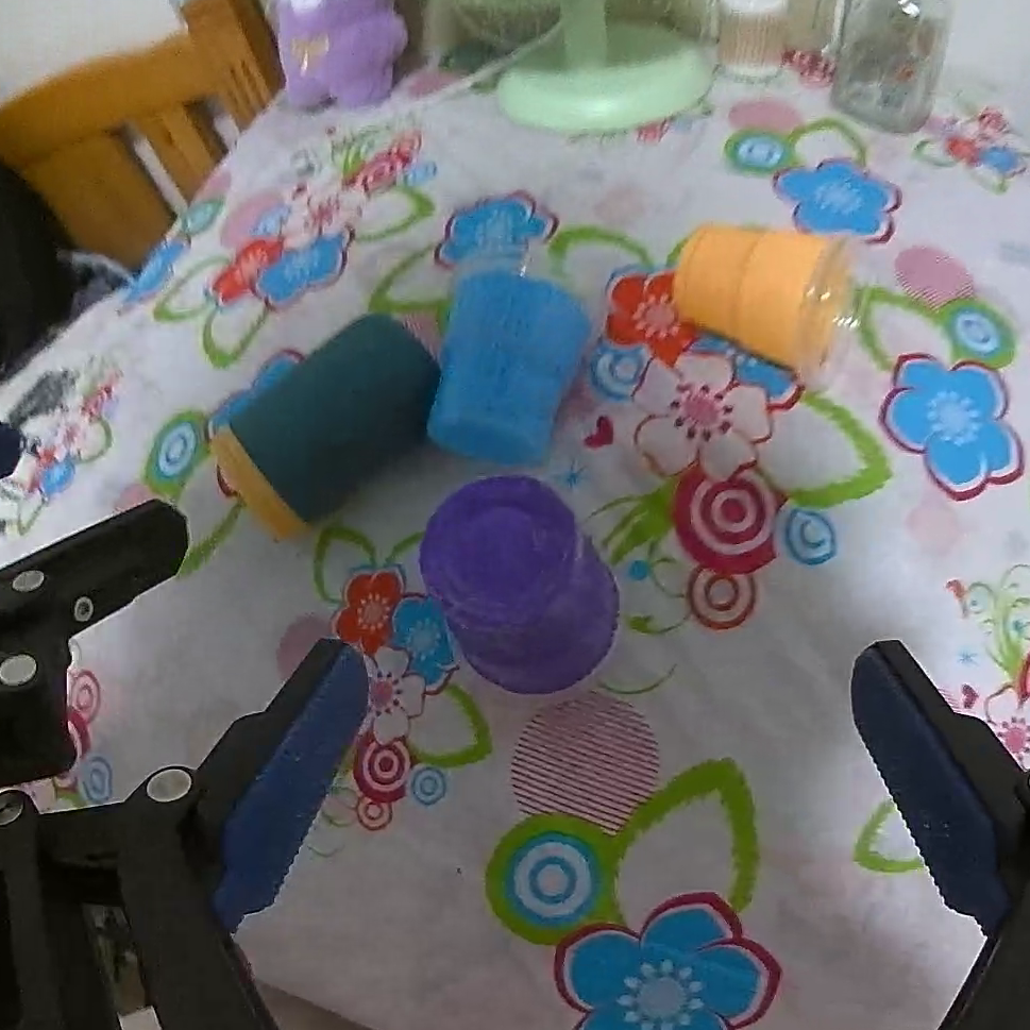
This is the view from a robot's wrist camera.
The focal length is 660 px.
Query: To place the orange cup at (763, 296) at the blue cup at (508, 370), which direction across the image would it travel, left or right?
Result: Left
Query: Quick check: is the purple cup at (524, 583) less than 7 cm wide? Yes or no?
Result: Yes
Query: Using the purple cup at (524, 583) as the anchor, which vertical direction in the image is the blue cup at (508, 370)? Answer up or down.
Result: Up
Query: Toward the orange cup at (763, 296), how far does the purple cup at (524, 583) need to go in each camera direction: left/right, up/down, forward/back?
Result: 9.4 cm right, 11.1 cm up, 8.0 cm forward
